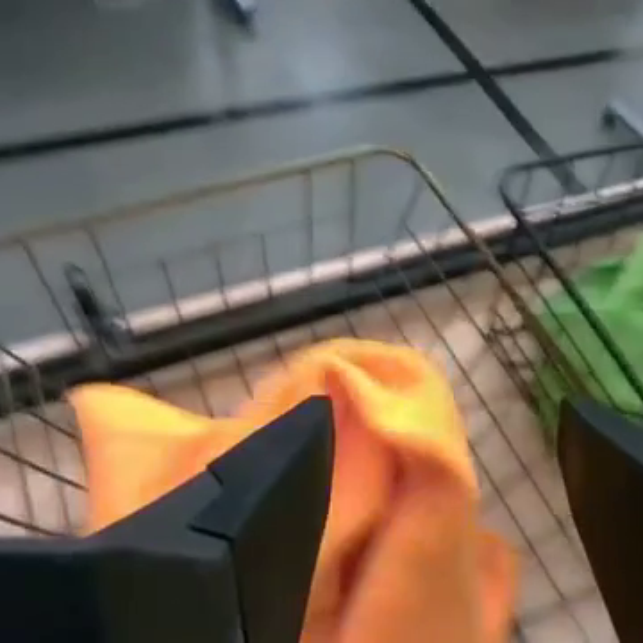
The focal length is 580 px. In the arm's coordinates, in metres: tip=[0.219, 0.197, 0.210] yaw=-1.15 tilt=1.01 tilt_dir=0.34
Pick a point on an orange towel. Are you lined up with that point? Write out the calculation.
Orange towel: pixel (415, 577)
Spot straight below the gripper: (386, 594)
Gap right in the picture: about 0.010 m
Gap up in the picture: about 0.005 m
Picture right, in the arm's axes = (cos(yaw), sin(yaw)) = (cos(-1.15), sin(-1.15)) = (0.408, -0.913)
Picture up, in the arm's axes = (-sin(yaw), cos(yaw)) = (0.913, 0.408)
Move = gap right * picture right + gap up * picture up = 0.010 * (0.408, -0.913) + 0.005 * (0.913, 0.408) = (0.009, -0.007) m
New position = tip + move = (0.219, 0.197) + (0.009, -0.007) = (0.228, 0.190) m
Length of the move = sqrt(0.009^2 + (-0.007)^2) = 0.011 m
Lined up (within 0.02 m)? 0.011 < 0.02, so yes
